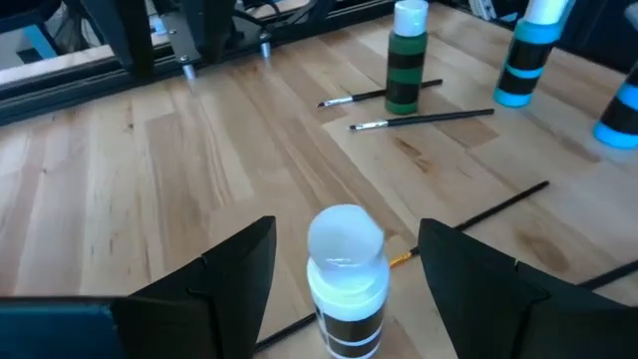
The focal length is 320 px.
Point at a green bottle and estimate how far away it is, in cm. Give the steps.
Pixel: (409, 35)
Endpoints: (387, 55), (424, 58)
Apparent span = √((424 − 387)² + (58 − 55)²) = 37 px
True span ≈ 3.2 cm
Distance from the camera = focal length × true span / apparent span = 320 × 3.2 / 37 = 27.7 cm
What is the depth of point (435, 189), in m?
0.25
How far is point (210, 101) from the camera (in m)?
0.38
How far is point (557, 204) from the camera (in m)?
0.23
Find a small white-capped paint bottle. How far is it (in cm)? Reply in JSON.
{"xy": [349, 265], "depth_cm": 10.7}
